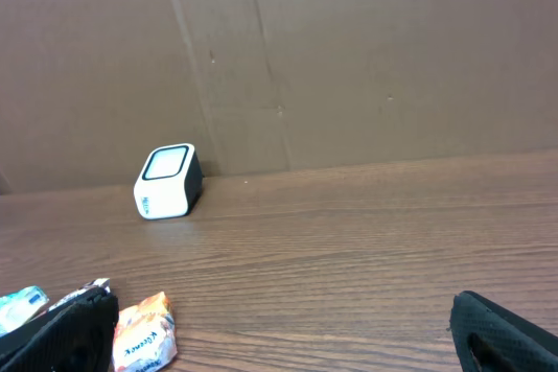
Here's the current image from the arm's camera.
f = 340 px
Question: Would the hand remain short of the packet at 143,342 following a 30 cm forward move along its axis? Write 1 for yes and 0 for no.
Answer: 0

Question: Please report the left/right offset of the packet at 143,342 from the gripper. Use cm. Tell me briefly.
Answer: Something like 13.0 cm to the left.

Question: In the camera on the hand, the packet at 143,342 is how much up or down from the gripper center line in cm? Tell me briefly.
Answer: About 17.9 cm down.

